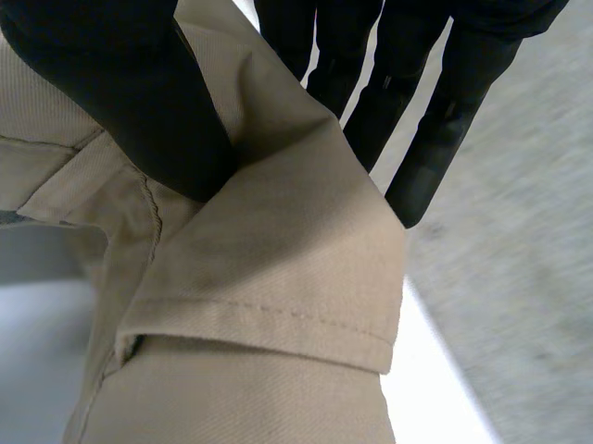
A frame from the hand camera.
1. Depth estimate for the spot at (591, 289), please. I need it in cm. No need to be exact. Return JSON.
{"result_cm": 47}
